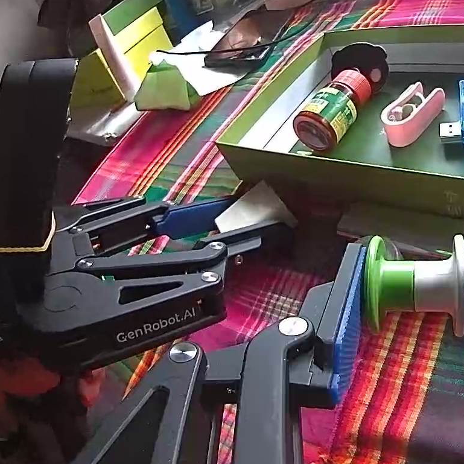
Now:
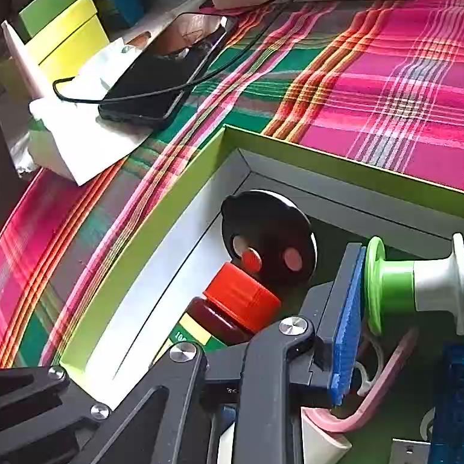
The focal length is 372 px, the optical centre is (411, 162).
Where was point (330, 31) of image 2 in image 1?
[366, 7]
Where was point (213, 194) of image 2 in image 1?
[316, 71]
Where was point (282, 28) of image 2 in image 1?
[330, 11]
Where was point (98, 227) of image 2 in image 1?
[216, 121]
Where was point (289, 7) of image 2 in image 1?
[329, 1]
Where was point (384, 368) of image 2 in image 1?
[430, 94]
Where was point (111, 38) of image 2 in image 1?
[173, 45]
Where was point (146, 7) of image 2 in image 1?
[200, 22]
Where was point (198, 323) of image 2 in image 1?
[328, 90]
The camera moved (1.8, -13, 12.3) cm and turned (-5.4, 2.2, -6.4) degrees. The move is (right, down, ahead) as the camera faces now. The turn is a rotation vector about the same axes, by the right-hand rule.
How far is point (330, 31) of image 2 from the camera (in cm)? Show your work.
In image 1: (366, 7)
Lens distortion: too large to triangulate
Depth ≈ 28.6 cm
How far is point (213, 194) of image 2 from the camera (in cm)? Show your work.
In image 1: (316, 71)
Lens distortion: too large to triangulate
Depth ≈ 16.8 cm
